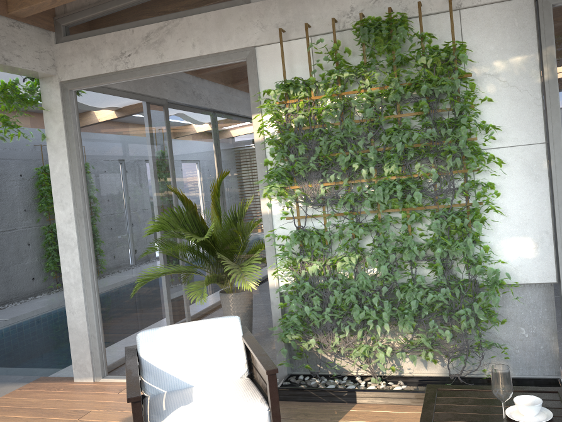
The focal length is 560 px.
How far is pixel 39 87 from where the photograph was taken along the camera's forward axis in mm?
4955

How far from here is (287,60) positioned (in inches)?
166

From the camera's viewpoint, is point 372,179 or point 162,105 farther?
point 162,105

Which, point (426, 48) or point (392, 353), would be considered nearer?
point (426, 48)

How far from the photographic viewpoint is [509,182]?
149 inches

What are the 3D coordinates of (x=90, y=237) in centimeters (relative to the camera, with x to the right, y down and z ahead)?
(-168, 24, 494)

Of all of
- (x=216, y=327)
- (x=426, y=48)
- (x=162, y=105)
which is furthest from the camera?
(x=162, y=105)

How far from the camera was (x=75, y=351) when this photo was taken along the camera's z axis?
5.02 meters

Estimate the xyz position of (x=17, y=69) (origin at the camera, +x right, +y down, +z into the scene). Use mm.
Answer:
(-2123, -1138, 4505)

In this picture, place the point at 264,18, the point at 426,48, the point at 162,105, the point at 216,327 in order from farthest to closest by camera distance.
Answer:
1. the point at 162,105
2. the point at 264,18
3. the point at 426,48
4. the point at 216,327

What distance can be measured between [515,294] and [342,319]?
1.23 meters

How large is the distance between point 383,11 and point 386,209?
1.40 meters

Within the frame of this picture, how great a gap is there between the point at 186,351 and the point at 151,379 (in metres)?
0.26

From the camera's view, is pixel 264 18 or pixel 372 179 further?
pixel 264 18

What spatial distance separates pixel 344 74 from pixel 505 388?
229 cm

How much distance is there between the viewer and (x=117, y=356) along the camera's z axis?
4.95 meters

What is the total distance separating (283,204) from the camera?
4312 millimetres

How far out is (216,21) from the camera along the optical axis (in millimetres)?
4330

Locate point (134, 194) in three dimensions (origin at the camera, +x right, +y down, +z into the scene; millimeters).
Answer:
(-1246, -137, 4760)

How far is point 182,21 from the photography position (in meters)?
4.42

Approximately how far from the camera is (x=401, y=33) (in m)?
3.66

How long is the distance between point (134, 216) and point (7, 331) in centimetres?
428

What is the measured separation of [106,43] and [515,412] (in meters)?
4.03
